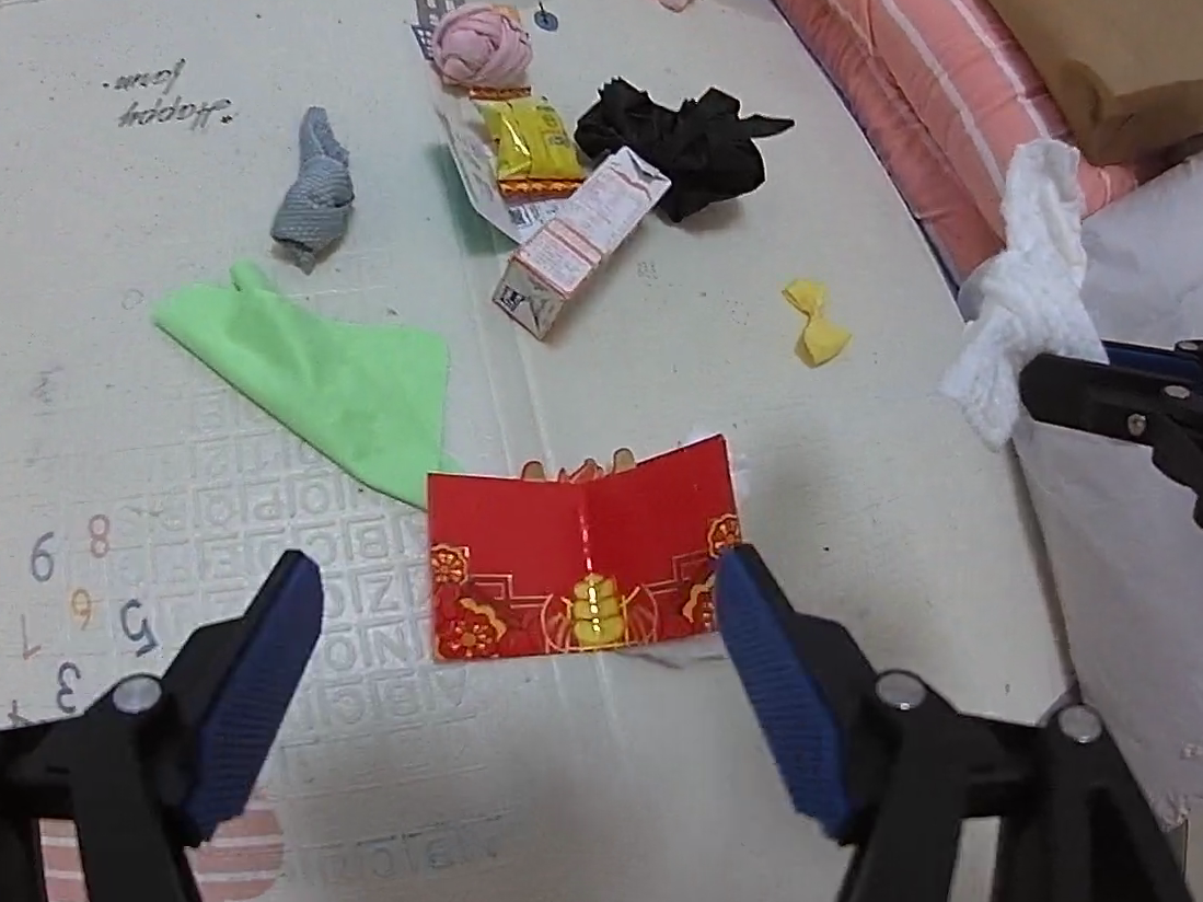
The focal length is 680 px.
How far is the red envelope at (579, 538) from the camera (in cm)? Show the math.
Physical size ≈ 9.0 cm
Opposite edges: (571, 473), (595, 651)
Apparent size = sqrt((595 - 571)^2 + (651 - 473)^2) = 180 px
Depth = focal length * physical size / apparent size = 680 * 9.0 / 180 = 34.0 cm
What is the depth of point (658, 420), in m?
0.37
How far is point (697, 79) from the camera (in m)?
0.52
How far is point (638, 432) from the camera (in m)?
0.37
